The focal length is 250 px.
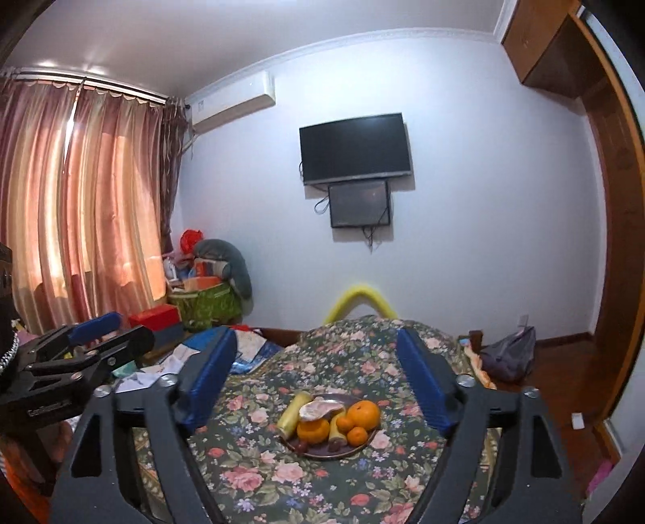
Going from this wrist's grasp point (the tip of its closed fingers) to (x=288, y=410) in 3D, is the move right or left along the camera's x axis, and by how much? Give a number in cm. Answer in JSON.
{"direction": "left", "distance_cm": 5.3}

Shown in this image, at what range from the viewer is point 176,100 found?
5.752 ft

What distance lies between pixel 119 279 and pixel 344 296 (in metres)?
1.693

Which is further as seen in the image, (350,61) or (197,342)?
(350,61)

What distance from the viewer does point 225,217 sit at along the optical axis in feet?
6.480

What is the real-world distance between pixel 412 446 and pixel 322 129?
5.657ft

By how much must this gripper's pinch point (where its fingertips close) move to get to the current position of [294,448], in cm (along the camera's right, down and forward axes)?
(-3.8, 29.2, 23.7)

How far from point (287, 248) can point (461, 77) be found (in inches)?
73.49

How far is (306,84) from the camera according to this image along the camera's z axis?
1.551m

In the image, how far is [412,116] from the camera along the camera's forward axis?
1362mm

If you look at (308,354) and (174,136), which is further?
(174,136)

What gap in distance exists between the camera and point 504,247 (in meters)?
1.309

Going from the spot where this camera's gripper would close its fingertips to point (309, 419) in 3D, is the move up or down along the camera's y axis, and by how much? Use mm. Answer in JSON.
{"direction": "down", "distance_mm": 226}

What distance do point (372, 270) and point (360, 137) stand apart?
0.887 meters

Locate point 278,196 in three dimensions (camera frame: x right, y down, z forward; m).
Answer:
(-0.270, -0.527, 1.785)

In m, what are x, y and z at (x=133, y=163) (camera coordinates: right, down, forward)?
(-1.504, -0.865, 1.529)

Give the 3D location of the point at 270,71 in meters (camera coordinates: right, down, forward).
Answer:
(-0.378, -1.662, 1.615)

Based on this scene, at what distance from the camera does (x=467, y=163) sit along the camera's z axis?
1.303m

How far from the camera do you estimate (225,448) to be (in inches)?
13.89

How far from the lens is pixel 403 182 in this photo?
58.15 inches

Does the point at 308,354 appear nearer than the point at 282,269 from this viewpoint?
Yes

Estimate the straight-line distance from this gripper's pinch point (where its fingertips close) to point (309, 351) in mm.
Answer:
753

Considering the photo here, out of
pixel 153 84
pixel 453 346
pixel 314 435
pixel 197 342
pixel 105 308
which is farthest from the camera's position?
pixel 153 84

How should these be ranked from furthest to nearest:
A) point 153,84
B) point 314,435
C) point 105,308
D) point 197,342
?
1. point 153,84
2. point 105,308
3. point 197,342
4. point 314,435

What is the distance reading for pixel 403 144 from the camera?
53.74 inches

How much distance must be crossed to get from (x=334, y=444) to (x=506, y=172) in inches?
69.59

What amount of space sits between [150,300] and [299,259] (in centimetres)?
119.9
